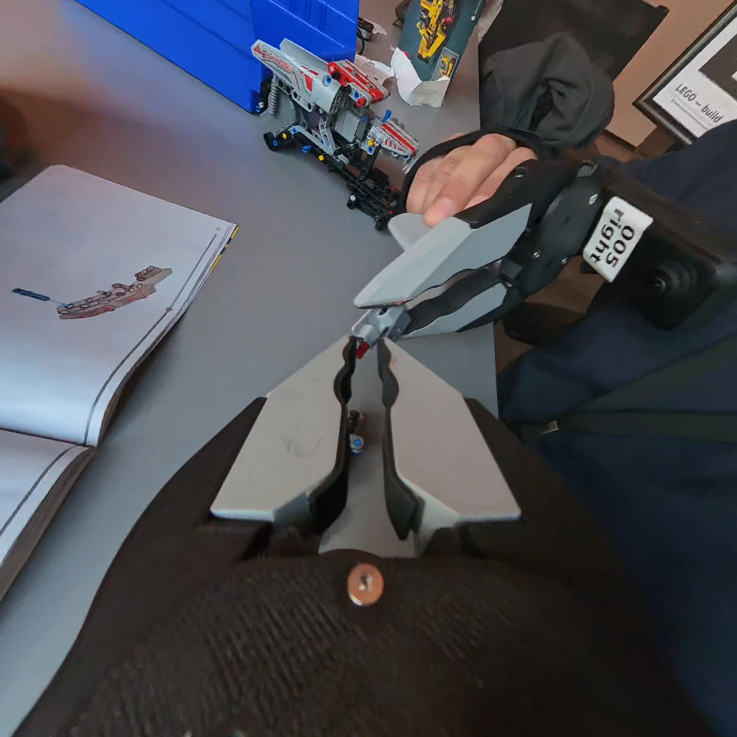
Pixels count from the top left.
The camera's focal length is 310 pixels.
measured depth of pixel (495, 274) (inches) = 7.9
pixel (99, 86) vs pixel (90, 495) nearer = pixel (90, 495)
relative depth pixel (542, 418) wrt pixel (515, 145) (inches) = 3.4
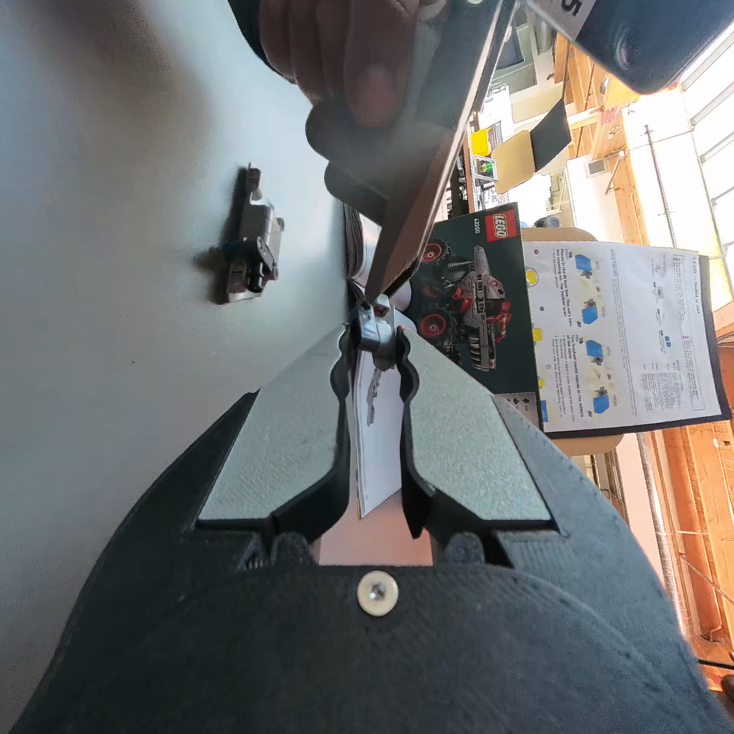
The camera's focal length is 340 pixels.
measured depth of pixel (577, 358) (inches) = 19.2
pixel (451, 332) vs pixel (414, 108) nearer = pixel (414, 108)
relative depth pixel (305, 171) wrt pixel (90, 103) (inches) = 4.9
